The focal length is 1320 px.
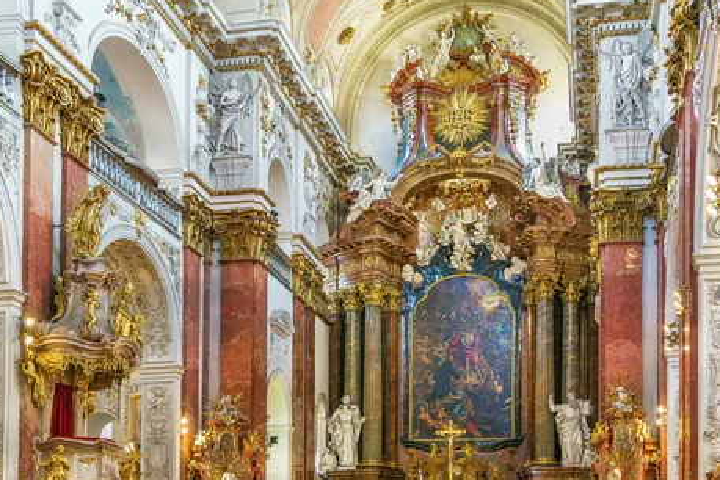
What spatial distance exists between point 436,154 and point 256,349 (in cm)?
971

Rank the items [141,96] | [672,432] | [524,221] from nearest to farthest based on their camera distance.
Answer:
[672,432]
[141,96]
[524,221]

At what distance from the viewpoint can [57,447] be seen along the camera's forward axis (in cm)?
1568

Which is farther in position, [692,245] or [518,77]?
[518,77]

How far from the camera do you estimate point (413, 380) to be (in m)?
31.6

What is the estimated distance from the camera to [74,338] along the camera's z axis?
15.6 meters

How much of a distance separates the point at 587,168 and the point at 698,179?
16789 millimetres

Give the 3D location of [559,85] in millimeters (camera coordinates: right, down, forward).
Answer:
(5022, -3895, 33392)

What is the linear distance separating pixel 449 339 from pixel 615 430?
36.1 ft

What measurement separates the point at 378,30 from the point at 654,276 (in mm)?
13025

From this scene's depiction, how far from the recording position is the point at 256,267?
23888 millimetres

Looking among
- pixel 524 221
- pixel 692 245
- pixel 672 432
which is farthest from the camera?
pixel 524 221

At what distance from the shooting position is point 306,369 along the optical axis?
28.3 meters

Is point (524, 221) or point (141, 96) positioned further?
point (524, 221)

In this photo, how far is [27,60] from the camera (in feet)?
53.6

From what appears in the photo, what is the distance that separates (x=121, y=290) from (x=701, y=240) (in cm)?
773

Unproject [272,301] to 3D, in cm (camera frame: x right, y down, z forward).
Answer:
(-170, 120, 2562)

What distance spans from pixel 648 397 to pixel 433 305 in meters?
9.90

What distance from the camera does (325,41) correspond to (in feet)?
102

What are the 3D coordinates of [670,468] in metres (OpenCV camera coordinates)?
(4.33, 3.18, 18.46)

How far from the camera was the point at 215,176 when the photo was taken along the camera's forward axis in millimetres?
24472

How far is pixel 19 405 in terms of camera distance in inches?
607

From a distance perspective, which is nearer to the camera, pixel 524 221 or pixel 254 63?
pixel 254 63
